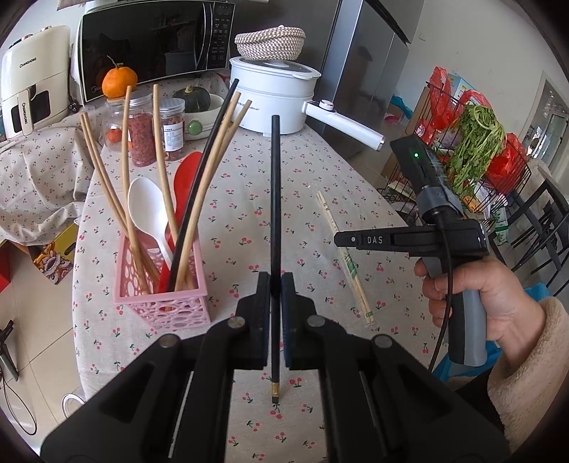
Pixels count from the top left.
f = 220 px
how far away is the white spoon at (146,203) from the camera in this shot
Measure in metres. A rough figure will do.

0.16

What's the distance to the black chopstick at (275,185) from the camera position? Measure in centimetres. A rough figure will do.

14

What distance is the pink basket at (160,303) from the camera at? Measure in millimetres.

149

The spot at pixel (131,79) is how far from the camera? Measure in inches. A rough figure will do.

12

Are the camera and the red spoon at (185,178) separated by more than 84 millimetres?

yep

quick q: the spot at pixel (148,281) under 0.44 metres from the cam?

yep

